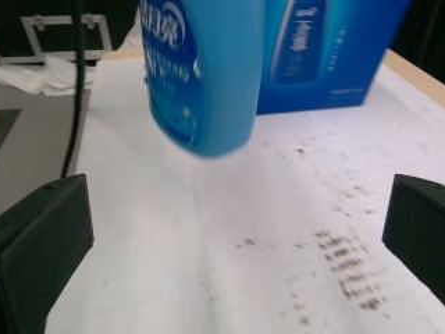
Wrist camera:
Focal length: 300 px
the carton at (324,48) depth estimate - 36.8 centimetres
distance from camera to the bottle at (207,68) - 13.1 centimetres
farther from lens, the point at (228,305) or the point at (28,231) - the point at (228,305)
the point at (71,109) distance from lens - 156.4 centimetres
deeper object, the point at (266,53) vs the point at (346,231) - the point at (266,53)
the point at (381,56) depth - 39.4 centimetres
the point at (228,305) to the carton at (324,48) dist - 30.8 centimetres
